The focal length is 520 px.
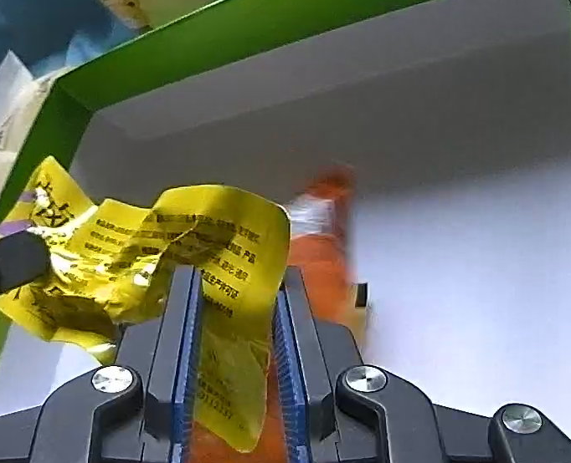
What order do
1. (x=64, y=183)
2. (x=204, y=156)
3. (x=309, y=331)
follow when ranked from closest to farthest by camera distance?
(x=309, y=331) → (x=64, y=183) → (x=204, y=156)

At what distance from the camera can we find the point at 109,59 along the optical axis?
0.25 m

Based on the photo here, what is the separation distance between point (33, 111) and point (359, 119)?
0.23 metres

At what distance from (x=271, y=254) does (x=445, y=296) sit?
0.253 feet

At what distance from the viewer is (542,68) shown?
0.604ft

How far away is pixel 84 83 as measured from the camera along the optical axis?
27.3 cm

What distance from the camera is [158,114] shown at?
29.0cm

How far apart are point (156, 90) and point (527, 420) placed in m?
0.25

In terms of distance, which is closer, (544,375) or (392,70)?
(544,375)

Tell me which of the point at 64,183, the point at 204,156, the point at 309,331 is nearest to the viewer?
the point at 309,331

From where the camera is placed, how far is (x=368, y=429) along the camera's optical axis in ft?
0.25

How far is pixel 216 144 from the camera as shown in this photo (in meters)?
0.28

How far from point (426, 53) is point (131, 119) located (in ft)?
0.59

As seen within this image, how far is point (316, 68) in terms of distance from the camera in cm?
23.2

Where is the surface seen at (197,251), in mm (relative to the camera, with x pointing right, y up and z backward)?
(-23, -6, -136)

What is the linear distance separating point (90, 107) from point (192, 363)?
0.25 m

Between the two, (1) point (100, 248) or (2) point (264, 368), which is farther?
(1) point (100, 248)

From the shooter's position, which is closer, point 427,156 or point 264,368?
point 264,368

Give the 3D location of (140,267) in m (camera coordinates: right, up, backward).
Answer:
(-0.043, -0.011, -0.149)

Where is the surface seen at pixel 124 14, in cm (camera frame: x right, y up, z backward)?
(-11.6, 15.6, -33.8)

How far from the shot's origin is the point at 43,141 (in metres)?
0.27

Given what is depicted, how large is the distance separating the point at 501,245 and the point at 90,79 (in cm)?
23.0

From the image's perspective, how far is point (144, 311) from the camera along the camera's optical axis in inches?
5.56
